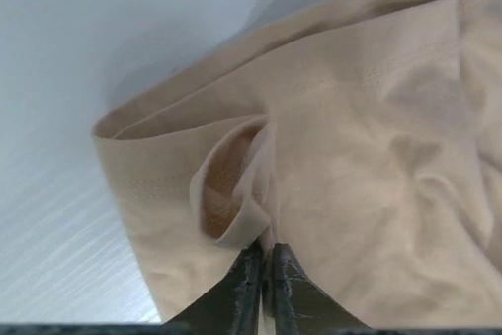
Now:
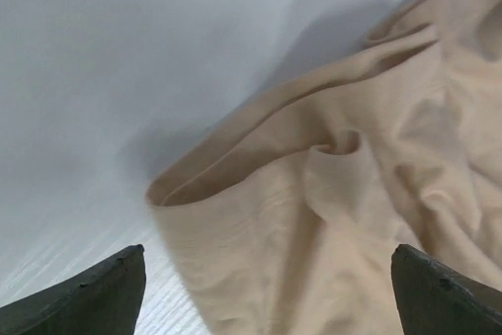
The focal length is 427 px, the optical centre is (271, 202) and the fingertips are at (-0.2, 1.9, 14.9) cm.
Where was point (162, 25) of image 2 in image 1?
out of view
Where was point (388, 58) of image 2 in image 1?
[384, 6]
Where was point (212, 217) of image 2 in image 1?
[151, 157]
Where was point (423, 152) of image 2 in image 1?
[417, 123]
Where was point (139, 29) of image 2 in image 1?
out of view
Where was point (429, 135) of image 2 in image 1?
[428, 105]
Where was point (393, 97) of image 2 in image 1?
[384, 50]
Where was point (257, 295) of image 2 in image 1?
[198, 259]
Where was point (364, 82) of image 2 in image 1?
[350, 27]
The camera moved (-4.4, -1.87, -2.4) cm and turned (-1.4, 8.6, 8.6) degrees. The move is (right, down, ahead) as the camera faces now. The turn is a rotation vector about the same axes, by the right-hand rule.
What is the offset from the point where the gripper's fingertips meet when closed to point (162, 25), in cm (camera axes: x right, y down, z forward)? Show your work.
Same point in image 1: out of view, so can't triangulate
Estimated depth: about 16.7 cm
Right of the camera = (x - centre x) * depth / focal length = (162 - 271) * 16.7 / 427 = -4.3 cm
Down from the camera = (y - centre y) * depth / focal length = (25 - 202) * 16.7 / 427 = -6.9 cm
From the fingertips = (right, down, depth) - fingertips = (-4.3, -6.9, 16.7) - (-0.2, 1.9, 14.9) = (-4.1, -8.8, 1.8) cm
Would the fingertips close on that exact spot? no
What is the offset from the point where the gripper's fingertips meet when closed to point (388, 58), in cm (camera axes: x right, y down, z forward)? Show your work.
Same point in image 1: (384, 6)
Lens distortion: small
Corrected for the turn = (384, 6) rotated by (1.4, -8.6, -8.6) degrees = (288, -12)
Shift in x = 288 - 388 = -100 px
Pixels from centre = 288 - 271 = 17 px
Depth = (focal length * move right - pixels from centre * move ahead) / shift = (427 * (-4.4) - 17 * (-2.4)) / (-100) = (-1878.8 - (-40.8)) / (-100) = -1838 / (-100) = 18.4 cm
Right of the camera = (x - centre x) * depth / focal length = (388 - 271) * 18.4 / 427 = 5.0 cm
Down from the camera = (y - centre y) * depth / focal length = (58 - 202) * 18.4 / 427 = -6.2 cm
From the fingertips = (right, down, depth) - fingertips = (5.0, -6.2, 18.4) - (-0.2, 1.9, 14.9) = (5.2, -8.1, 3.5) cm
Would the fingertips close on that exact spot? no
